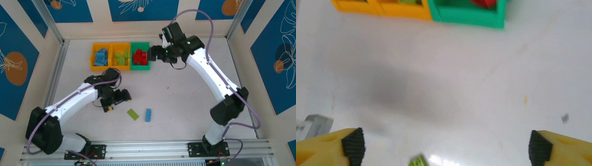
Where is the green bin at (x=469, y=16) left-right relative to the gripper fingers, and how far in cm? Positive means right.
4

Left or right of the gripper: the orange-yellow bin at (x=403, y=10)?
left

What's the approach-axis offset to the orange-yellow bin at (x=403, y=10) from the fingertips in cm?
31

